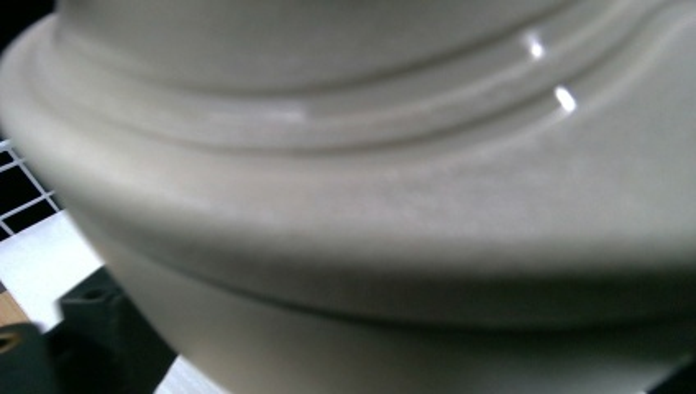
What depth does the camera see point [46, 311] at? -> 0.170 m
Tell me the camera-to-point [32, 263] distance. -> 0.193 m
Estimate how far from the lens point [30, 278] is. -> 0.185 m
